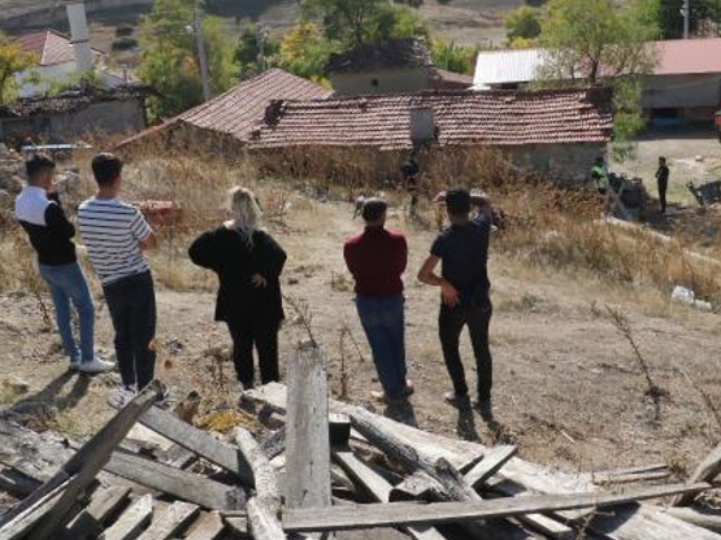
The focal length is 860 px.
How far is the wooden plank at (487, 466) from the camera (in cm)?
466.0
